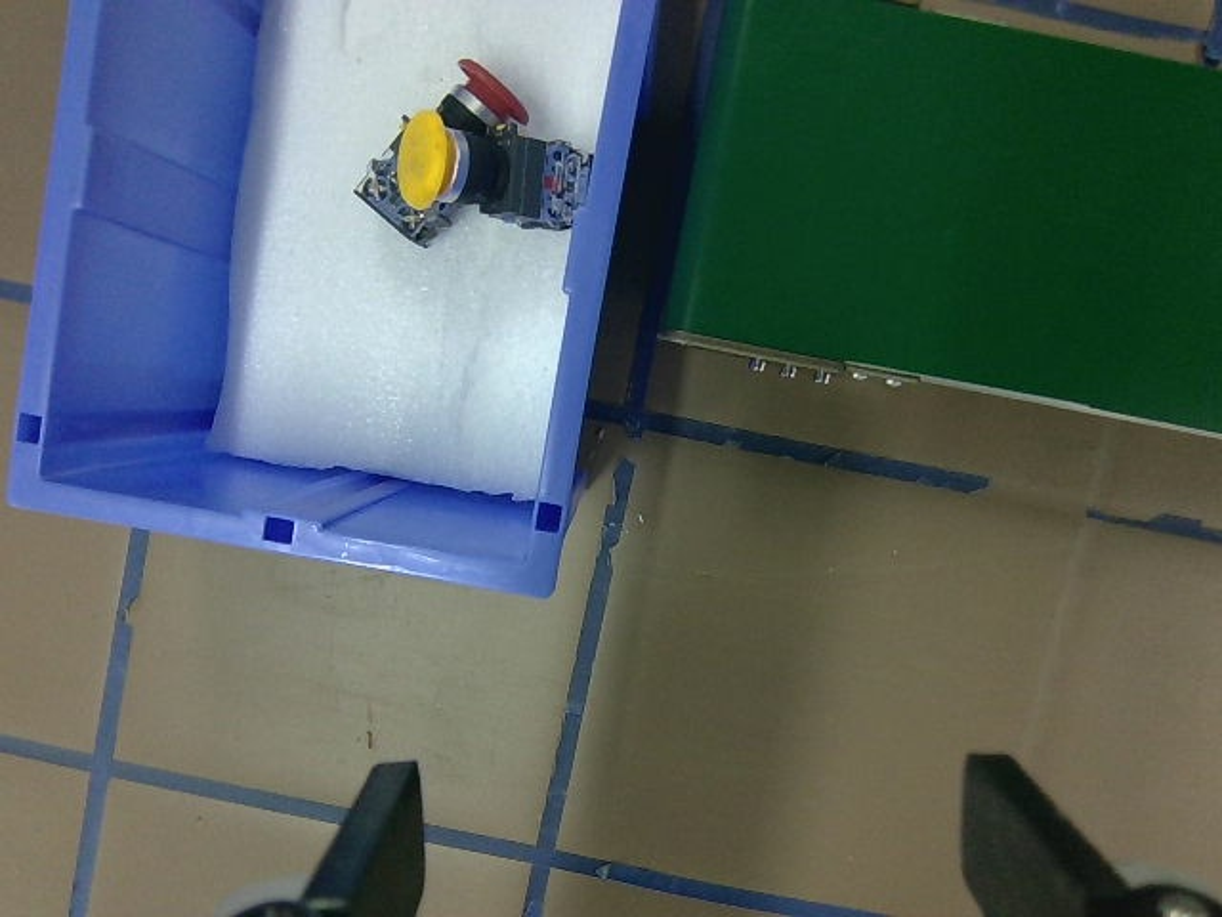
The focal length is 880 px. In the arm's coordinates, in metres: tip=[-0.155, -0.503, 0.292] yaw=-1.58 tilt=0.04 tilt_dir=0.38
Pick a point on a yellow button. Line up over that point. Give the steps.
Yellow button: at (426, 144)
Going straight down, the gripper lands at: (649, 534)
Error right in the picture ≈ -0.090 m
Error up in the picture ≈ 0.170 m
Picture right, in the arm's axes = (cos(yaw), sin(yaw)) = (cos(-1.58), sin(-1.58)) = (-0.009, -1.000)
Picture up, in the arm's axes = (-sin(yaw), cos(yaw)) = (1.000, -0.009)
Move = error right · picture right + error up · picture up = -0.090 · (-0.009, -1.000) + 0.170 · (1.000, -0.009) = (0.171, 0.088) m
Target = tip + move = (-0.155, -0.503) + (0.171, 0.088) = (0.016, -0.415) m
Distance to move = √(0.171² + 0.088²) = 0.192 m
Lined up before moving (within 0.02 m)? 0.192 ≥ 0.02, so no
